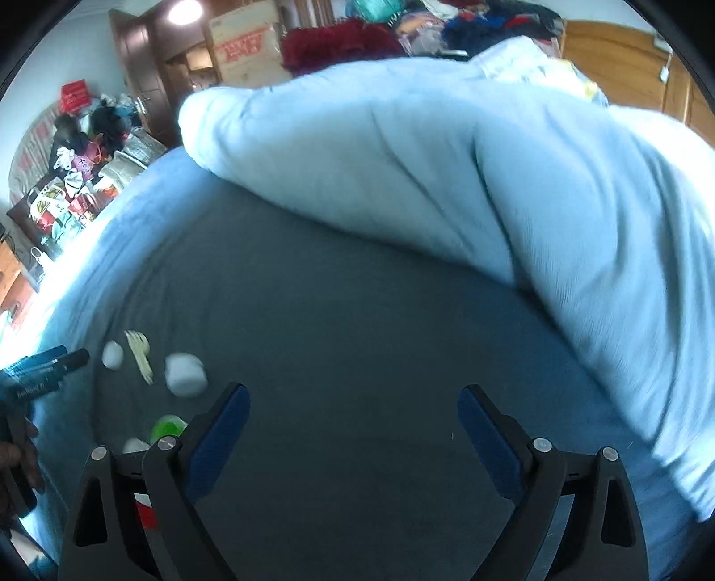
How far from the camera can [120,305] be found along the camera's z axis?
25.7 cm

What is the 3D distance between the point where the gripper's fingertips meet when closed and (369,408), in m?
0.044

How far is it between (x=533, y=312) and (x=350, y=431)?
0.166 metres

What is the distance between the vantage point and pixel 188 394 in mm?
181

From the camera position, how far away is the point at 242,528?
11.6cm

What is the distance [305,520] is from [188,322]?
201mm

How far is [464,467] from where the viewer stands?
127mm

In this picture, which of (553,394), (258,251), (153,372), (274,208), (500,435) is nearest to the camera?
(500,435)

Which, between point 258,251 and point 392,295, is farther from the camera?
point 258,251

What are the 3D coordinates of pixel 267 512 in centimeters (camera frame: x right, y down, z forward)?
(-5.0, 12.4, 12.3)

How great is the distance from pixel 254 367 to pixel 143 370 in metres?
0.127

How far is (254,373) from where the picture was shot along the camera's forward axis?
188mm

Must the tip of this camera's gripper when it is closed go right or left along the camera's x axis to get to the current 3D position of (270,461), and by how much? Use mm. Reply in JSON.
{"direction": "left", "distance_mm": 51}

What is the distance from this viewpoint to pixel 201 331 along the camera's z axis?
0.722ft

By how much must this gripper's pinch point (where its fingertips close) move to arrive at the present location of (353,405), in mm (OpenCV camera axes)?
(1, 27, 36)

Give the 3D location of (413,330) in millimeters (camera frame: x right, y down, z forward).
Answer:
(45, 18, 193)

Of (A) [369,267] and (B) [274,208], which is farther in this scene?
(B) [274,208]

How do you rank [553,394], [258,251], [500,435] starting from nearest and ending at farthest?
[500,435], [553,394], [258,251]

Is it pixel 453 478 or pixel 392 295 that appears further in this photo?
pixel 392 295

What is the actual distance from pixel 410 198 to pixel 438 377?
0.157 metres

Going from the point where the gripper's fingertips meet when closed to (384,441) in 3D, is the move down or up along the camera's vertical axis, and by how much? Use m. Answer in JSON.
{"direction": "down", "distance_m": 0.044}

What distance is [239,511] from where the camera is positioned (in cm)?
12.3

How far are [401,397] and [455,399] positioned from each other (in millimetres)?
34

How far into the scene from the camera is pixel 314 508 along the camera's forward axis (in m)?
0.124

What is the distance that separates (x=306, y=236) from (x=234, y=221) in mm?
123

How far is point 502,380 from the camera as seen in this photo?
0.158 metres

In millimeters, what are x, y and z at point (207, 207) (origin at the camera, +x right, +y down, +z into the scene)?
(-233, -160, 378)
